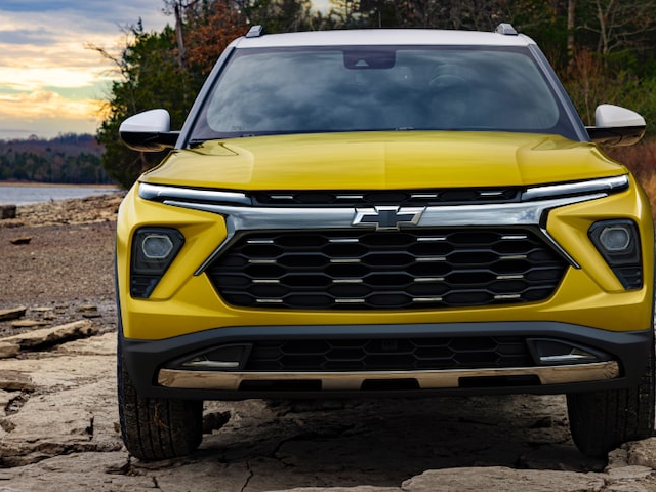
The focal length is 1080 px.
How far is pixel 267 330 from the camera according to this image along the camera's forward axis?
11.9 feet

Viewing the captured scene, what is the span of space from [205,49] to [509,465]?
137 feet

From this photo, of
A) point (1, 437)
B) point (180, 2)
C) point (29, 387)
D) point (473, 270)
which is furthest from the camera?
point (180, 2)

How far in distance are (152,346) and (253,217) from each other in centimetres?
58

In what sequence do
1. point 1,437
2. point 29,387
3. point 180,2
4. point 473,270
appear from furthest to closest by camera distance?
point 180,2 > point 29,387 > point 1,437 > point 473,270

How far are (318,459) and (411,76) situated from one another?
1894mm

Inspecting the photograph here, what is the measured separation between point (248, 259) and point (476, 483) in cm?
110

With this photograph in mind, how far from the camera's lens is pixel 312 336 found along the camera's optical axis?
3.58 metres

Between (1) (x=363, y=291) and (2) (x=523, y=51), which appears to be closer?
(1) (x=363, y=291)

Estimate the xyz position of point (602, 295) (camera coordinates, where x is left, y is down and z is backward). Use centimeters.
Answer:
(-93, 17, -363)

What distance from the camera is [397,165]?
3766 millimetres

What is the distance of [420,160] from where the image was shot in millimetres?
3825

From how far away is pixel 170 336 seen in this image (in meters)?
3.72

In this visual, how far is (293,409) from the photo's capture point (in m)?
5.59

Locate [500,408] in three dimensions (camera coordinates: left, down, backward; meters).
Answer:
(-0.87, 0.82, -5.42)

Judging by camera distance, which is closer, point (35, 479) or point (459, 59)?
point (35, 479)

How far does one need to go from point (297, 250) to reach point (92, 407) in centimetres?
237

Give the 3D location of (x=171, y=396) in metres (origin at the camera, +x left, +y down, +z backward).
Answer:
(0.55, 0.53, -3.82)

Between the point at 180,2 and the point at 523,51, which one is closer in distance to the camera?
the point at 523,51

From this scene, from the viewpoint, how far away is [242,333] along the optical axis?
3620 mm

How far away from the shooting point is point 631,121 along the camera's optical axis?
4.91m

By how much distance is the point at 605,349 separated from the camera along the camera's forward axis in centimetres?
364

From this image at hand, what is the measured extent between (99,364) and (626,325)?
4.14 metres
